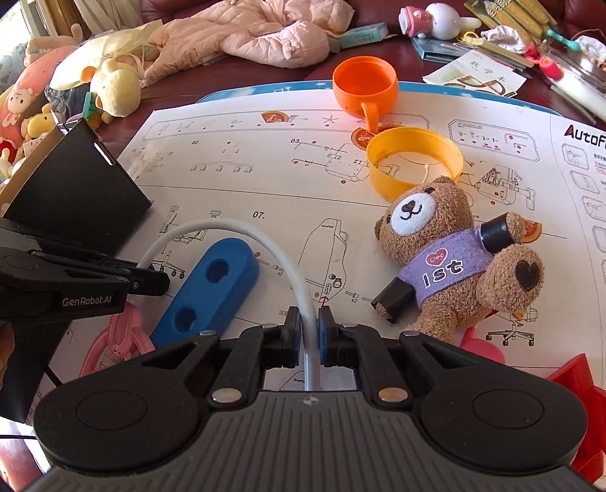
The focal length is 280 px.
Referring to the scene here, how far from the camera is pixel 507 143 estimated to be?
23.6 centimetres

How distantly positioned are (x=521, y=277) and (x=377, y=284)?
0.318 ft

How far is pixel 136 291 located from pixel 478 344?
209 mm

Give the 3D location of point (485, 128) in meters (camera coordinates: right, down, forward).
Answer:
(0.190, -0.127, 0.248)

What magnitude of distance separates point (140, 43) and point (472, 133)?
2.862ft

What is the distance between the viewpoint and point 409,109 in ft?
0.911

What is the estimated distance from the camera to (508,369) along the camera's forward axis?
0.184 ft

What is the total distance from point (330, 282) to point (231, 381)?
12.8 cm

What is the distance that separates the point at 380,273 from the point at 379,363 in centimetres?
11.5

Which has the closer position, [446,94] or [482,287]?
[482,287]

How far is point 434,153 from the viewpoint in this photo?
0.230 meters

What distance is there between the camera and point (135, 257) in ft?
0.739

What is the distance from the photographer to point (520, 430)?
0.116 ft

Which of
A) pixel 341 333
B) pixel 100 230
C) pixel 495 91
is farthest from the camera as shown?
pixel 495 91

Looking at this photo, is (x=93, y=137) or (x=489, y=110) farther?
(x=489, y=110)

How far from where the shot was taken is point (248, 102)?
34.7 cm

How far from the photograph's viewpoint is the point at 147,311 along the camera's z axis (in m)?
0.191

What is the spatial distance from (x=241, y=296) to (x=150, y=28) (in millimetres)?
892

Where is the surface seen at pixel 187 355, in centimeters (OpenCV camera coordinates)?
(-3.8, 3.4, 7.7)

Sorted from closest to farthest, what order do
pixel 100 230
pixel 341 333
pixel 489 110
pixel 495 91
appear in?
1. pixel 341 333
2. pixel 100 230
3. pixel 489 110
4. pixel 495 91

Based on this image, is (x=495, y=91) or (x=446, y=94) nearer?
(x=446, y=94)

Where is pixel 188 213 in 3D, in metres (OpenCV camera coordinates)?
(-0.113, -0.029, 0.243)

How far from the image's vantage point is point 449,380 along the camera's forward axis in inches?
2.25
